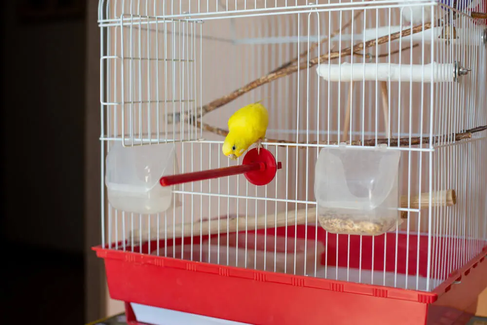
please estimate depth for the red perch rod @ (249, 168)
995 mm
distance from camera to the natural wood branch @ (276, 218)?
1115 mm
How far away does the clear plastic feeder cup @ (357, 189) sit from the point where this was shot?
898 mm
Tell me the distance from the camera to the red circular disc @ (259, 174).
1028 mm
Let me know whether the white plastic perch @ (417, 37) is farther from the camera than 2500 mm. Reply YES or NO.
NO
